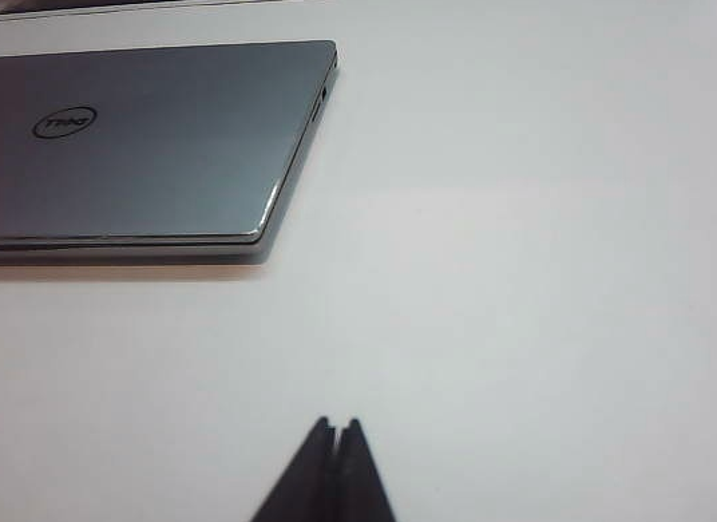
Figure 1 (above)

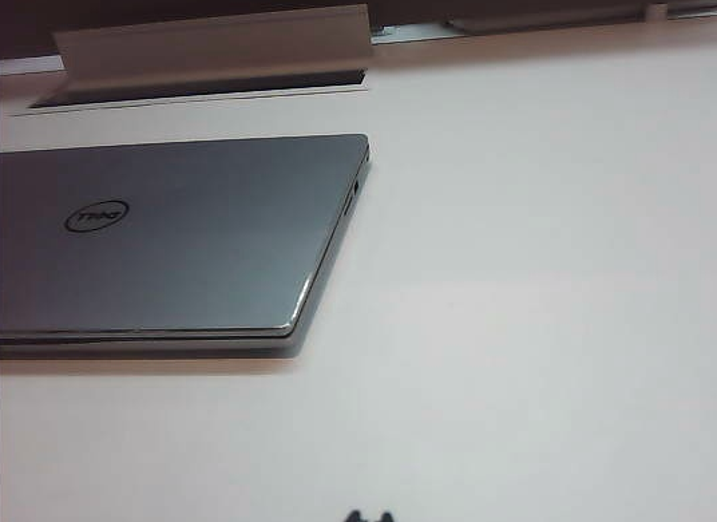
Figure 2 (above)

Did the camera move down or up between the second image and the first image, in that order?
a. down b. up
a. down
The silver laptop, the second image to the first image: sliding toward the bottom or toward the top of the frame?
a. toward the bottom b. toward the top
b. toward the top
